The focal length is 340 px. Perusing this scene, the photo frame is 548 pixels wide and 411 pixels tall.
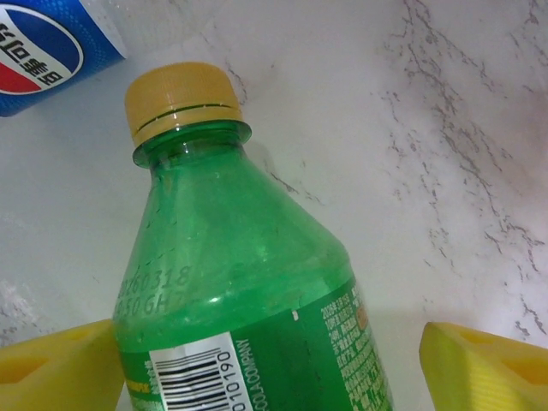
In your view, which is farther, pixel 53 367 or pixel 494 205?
pixel 494 205

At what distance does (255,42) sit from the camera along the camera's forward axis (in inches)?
5.10

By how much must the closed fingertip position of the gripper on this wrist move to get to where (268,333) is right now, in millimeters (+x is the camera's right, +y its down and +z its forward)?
(-2, -14, -33)

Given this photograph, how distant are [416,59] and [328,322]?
116mm

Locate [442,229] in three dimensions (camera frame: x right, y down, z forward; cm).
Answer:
(6.4, 0.8, 12.7)

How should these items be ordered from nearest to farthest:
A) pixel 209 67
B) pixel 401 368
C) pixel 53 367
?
1. pixel 53 367
2. pixel 209 67
3. pixel 401 368

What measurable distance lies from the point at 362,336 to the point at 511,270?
0.299 feet

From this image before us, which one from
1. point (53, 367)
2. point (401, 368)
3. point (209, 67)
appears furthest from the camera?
point (401, 368)

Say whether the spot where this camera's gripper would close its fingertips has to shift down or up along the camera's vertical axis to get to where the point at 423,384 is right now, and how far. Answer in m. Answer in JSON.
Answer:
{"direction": "down", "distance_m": 0.028}

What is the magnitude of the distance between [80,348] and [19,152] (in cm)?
8.5

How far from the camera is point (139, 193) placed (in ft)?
0.397

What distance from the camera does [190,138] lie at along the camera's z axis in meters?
0.079

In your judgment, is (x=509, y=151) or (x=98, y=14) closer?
(x=98, y=14)

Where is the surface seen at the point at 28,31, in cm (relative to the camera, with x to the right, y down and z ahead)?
(-6.0, -4.4, 8.2)

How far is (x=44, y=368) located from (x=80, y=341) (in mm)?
12

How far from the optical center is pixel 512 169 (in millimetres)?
131

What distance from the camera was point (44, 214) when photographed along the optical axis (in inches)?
4.65

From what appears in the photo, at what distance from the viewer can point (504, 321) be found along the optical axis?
0.125m

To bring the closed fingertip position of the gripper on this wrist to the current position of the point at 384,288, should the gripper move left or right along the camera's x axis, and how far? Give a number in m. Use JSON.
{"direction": "right", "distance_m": 0.040}

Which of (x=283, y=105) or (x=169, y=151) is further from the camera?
(x=283, y=105)

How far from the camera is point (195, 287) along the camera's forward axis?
62 millimetres

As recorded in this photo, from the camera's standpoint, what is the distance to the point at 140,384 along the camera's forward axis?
0.064 m

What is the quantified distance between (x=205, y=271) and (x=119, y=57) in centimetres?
8.0

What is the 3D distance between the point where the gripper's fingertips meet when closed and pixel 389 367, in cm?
5.4

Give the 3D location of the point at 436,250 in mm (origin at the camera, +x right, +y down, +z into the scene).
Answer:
(61, 16, 126)

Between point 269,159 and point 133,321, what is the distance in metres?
0.077

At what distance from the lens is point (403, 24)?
134 mm
